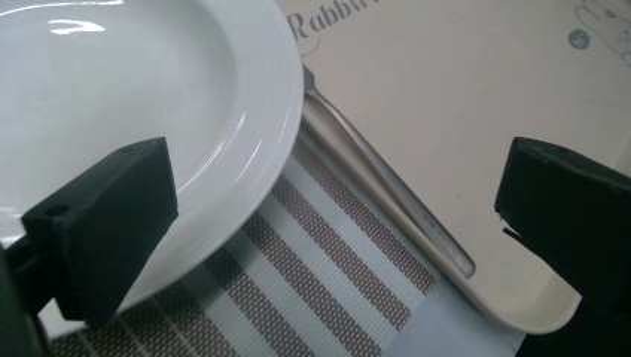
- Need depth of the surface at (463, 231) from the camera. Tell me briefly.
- The surface at (463, 231) lies at roughly 17.7 cm from the camera.
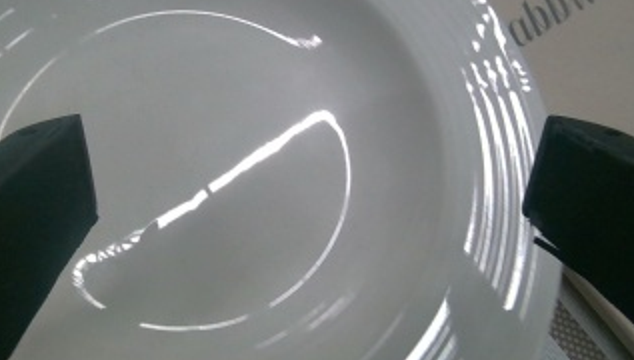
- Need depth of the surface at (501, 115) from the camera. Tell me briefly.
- The surface at (501, 115) lies at roughly 13.6 cm from the camera.
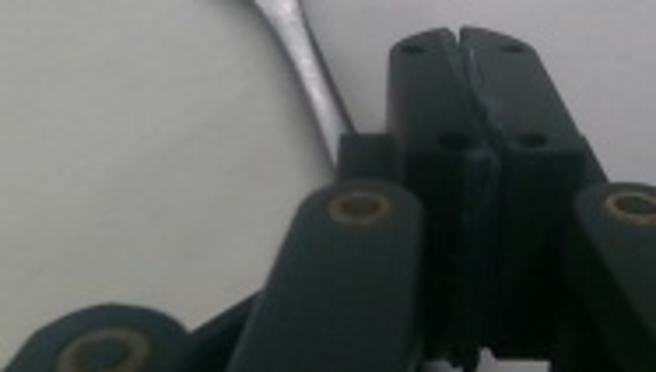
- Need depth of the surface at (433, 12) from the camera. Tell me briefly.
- The surface at (433, 12) lies at roughly 11.5 cm from the camera.
